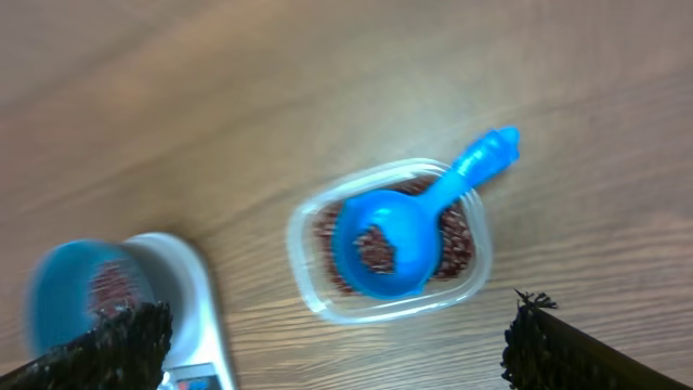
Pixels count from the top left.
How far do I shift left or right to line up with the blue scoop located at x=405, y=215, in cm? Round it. 5 right
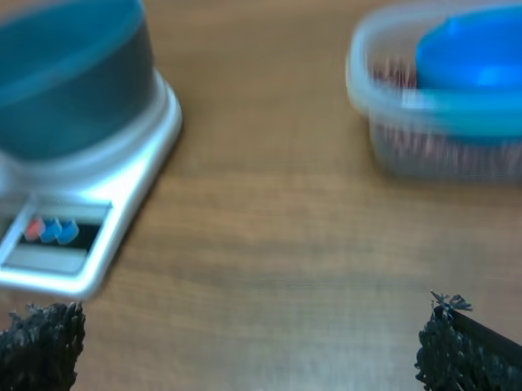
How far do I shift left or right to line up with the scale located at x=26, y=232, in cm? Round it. 16 left
